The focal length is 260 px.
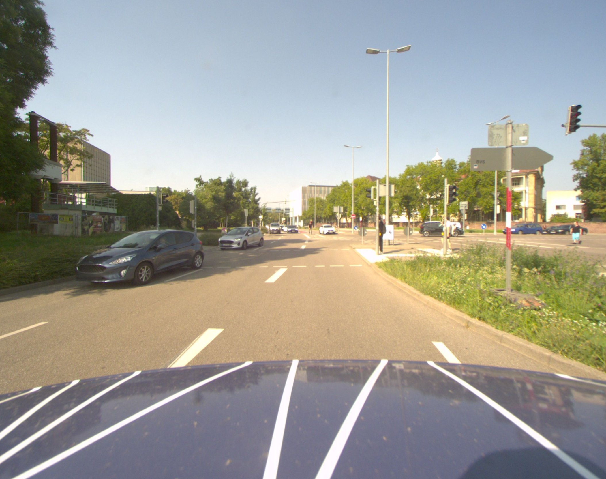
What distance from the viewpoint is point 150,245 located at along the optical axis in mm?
8550

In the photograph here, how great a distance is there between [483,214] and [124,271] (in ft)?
285

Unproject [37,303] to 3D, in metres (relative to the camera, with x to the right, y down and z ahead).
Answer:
(-6.06, 1.46, 5.88)

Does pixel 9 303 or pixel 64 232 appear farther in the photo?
pixel 64 232

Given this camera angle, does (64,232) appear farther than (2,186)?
Yes

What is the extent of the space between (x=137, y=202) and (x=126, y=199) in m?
1.72

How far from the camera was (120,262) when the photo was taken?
6563mm

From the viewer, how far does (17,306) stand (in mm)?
5742

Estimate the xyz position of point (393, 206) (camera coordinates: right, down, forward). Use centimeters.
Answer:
(2652, -996, 7789)

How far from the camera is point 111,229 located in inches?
898

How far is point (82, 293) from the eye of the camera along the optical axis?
6755 millimetres

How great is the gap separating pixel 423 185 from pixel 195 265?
72467 mm

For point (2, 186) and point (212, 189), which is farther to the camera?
point (212, 189)

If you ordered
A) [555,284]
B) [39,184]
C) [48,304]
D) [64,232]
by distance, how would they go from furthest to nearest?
[64,232] → [39,184] → [48,304] → [555,284]

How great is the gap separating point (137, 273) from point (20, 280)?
9.70ft

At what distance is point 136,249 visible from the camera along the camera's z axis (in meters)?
7.28

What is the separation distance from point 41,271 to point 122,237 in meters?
15.9

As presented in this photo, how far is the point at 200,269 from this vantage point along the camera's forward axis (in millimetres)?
9360

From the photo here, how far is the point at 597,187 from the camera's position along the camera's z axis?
203 feet

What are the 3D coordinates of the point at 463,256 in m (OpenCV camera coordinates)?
(5.24, 0.55, 8.79)

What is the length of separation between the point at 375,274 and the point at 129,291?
6.96 meters

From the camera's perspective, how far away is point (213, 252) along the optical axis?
15.9 m

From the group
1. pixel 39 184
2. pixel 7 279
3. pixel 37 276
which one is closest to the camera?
pixel 7 279
